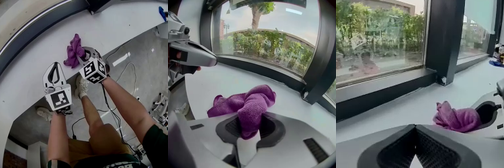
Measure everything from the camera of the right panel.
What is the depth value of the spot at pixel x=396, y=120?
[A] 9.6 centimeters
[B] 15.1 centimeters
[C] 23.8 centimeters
C
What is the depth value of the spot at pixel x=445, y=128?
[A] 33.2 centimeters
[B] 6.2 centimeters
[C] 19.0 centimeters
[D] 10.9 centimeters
C
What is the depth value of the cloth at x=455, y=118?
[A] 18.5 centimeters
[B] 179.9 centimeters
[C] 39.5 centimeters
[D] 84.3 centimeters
A
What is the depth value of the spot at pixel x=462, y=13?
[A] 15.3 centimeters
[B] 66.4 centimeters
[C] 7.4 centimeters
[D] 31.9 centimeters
D
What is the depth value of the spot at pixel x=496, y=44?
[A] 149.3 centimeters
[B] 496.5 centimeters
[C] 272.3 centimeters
A
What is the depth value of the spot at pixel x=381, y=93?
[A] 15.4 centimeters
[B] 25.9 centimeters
B
